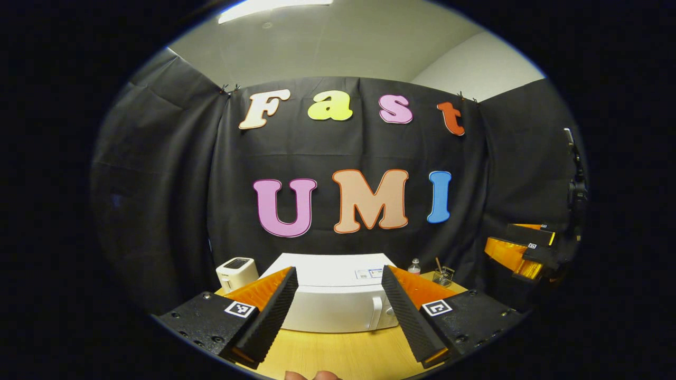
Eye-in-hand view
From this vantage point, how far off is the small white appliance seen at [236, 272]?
Approx. 49.3 centimetres.

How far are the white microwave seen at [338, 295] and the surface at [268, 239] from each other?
Approx. 49.7 centimetres.

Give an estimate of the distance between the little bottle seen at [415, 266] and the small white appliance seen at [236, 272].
Approx. 71.6 centimetres.

